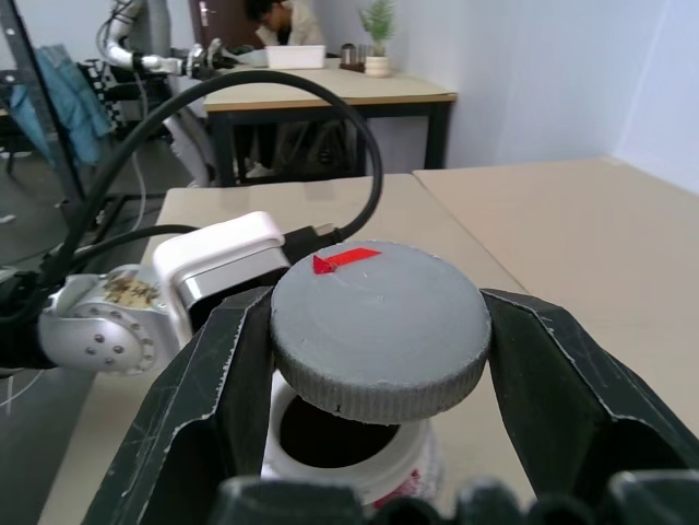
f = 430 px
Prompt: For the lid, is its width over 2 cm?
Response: yes

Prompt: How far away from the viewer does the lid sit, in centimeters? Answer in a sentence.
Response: That's 8.8 cm.

